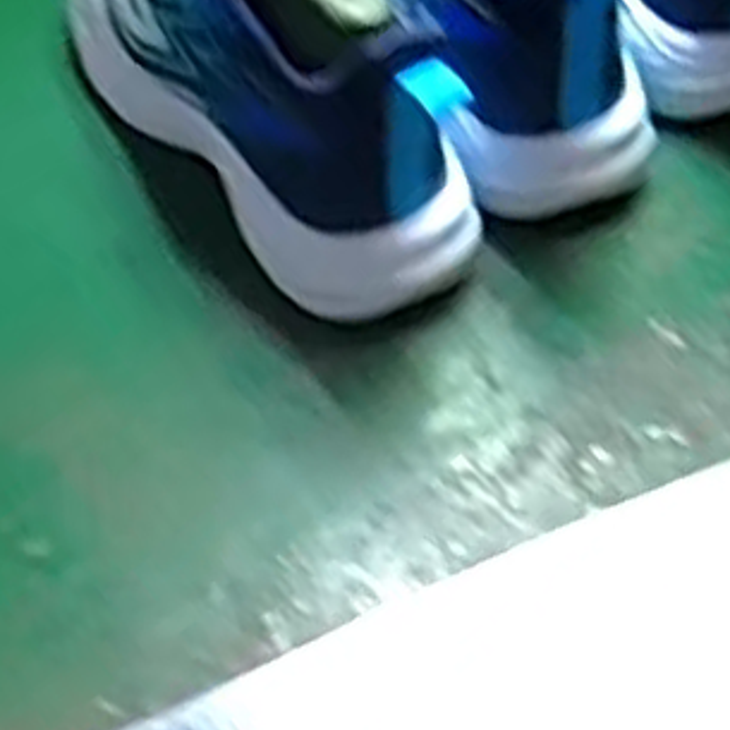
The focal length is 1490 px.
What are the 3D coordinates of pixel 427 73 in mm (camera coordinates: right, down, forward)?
(19, -89, 454)

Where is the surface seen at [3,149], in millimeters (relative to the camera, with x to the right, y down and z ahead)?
(-144, -86, 587)

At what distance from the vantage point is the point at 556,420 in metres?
0.495

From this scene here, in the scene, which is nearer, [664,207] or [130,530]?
[130,530]

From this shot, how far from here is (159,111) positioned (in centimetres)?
58.1

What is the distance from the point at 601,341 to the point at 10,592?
0.709ft

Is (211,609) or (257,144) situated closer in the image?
(211,609)

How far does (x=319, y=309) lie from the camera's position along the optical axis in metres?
0.520

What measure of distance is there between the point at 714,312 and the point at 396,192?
122 millimetres

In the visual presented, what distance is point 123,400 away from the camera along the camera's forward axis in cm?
50.1

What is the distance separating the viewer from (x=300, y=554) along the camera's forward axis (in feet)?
1.509

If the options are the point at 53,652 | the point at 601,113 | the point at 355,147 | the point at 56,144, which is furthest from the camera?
the point at 56,144

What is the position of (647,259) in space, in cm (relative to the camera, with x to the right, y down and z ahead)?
(10.3, -3.8, 54.5)

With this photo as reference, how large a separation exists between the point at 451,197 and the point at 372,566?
0.458 ft

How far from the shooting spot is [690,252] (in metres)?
0.543

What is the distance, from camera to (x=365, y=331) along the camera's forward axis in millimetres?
520

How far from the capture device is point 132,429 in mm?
493

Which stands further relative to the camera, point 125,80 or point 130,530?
point 125,80

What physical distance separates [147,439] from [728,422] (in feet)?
0.629

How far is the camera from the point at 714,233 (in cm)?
54.8

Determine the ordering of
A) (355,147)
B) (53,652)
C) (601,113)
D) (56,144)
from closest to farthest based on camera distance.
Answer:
(53,652) < (355,147) < (601,113) < (56,144)

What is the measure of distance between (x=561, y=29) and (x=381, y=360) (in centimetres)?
12.7

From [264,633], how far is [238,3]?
0.682ft
